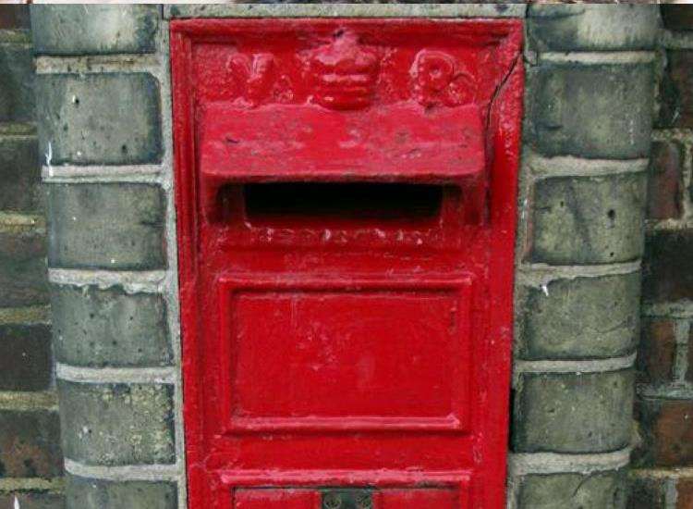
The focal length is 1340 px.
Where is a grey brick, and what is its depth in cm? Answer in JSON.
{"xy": [591, 27], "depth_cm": 98.8}
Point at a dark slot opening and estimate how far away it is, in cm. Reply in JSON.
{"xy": [342, 203], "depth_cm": 103.7}
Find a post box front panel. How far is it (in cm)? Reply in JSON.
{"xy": [346, 354], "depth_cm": 103.2}
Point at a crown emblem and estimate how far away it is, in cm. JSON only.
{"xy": [344, 73], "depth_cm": 98.2}
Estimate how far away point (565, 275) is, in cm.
103.1
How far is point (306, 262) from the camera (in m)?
1.018
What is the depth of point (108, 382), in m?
1.052
